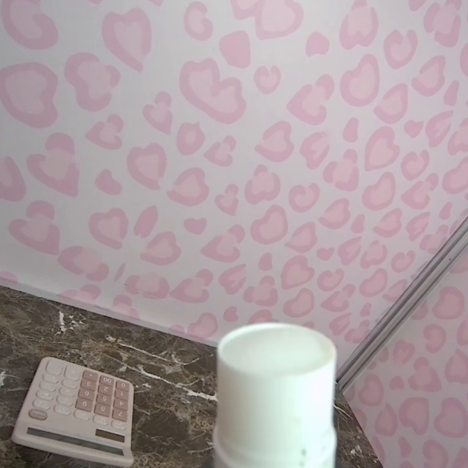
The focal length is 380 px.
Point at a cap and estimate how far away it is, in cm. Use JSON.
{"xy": [297, 405], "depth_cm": 6.6}
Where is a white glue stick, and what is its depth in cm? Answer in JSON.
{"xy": [274, 433], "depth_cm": 6.6}
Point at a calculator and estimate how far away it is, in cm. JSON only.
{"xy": [76, 412], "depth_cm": 42.5}
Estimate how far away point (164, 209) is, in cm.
59.9
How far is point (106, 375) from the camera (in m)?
0.504
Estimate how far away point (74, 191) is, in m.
0.541
